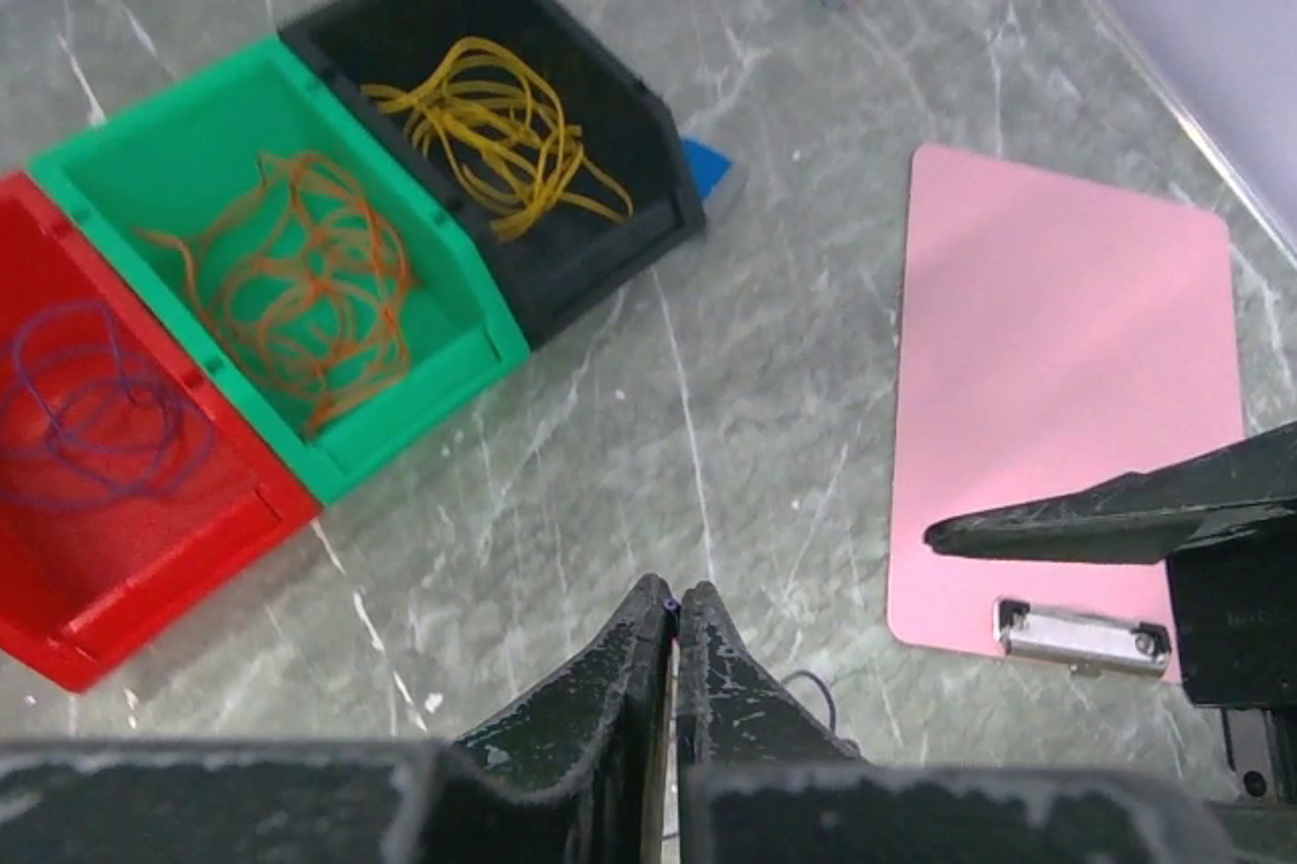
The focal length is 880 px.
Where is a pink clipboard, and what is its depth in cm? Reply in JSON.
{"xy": [1073, 385], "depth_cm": 51.0}
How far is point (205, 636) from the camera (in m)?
0.393
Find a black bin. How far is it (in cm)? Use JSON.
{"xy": [369, 41], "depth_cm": 42.8}
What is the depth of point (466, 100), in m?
0.487
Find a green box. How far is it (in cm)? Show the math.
Pixel: (148, 173)
Edges: (154, 97), (439, 420)
Apparent size = √((439 − 154)² + (420 − 97)²) = 431 px
Actual size ≈ 18.5 cm
Distance from the camera = focal length × actual size ÷ apparent size = 880 × 18.5 ÷ 431 = 37.8 cm
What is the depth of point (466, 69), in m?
0.482
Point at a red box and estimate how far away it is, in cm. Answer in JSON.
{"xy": [59, 581], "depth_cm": 38.7}
